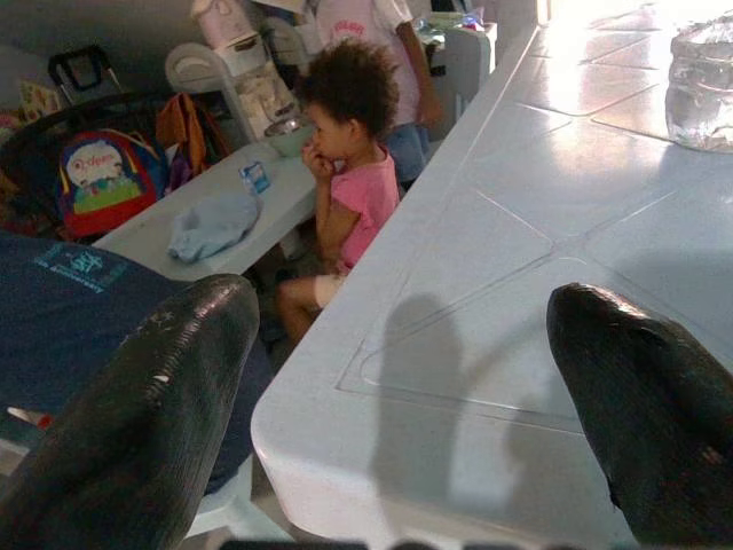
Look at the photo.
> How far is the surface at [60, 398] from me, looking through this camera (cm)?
55.1 centimetres
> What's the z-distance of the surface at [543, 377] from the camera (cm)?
15.8 centimetres
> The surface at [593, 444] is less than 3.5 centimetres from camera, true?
No
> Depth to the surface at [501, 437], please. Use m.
0.145 metres
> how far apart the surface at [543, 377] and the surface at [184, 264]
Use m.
0.864 metres
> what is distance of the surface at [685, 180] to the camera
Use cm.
24.0 centimetres
